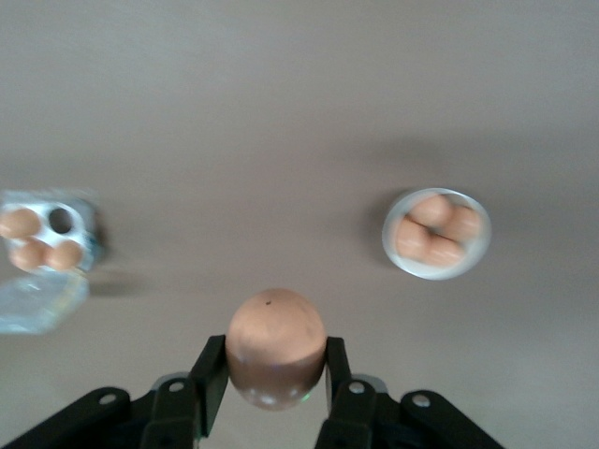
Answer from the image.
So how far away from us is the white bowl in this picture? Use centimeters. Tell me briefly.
The z-distance from the camera to the white bowl is 46.6 cm.
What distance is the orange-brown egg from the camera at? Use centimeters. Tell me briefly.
In this image, the depth of the orange-brown egg is roughly 13.8 cm.
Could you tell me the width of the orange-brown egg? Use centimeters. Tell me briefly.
To grasp the orange-brown egg, the gripper must open about 4.0 cm.
